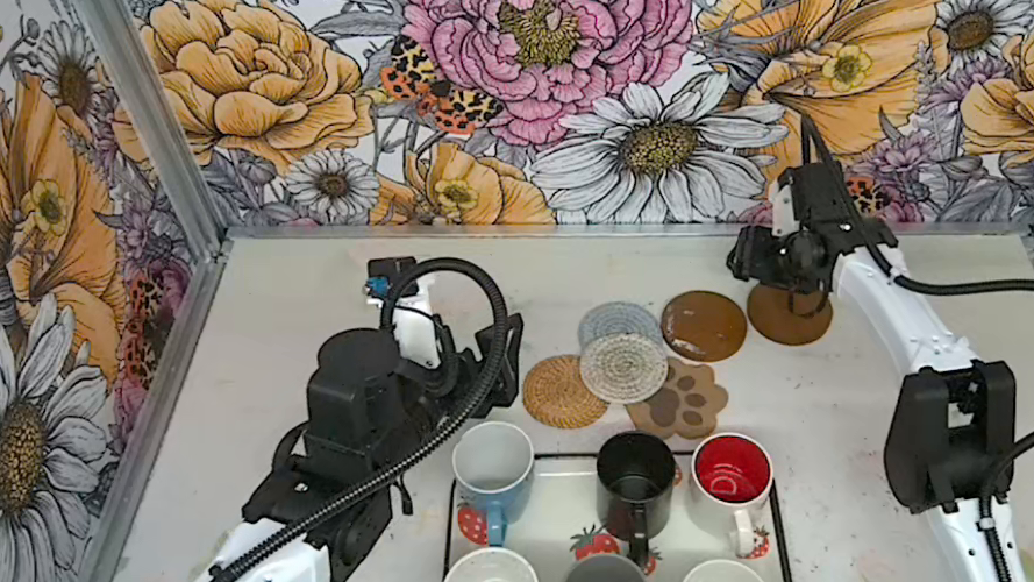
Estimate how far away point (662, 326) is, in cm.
113.4
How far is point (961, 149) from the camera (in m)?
1.20
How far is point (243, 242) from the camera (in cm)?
126.0
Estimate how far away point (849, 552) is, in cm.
94.1
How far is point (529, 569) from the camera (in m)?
0.82
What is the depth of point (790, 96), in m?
1.12
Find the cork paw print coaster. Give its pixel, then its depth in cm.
(689, 402), 106.0 cm
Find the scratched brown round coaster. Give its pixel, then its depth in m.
(703, 326), 1.146 m
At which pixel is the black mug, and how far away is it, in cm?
(634, 472), 93.5 cm
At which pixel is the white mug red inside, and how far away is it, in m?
(729, 475), 0.965 m
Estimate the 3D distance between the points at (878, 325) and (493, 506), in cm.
41.2
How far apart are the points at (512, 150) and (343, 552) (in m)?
0.71
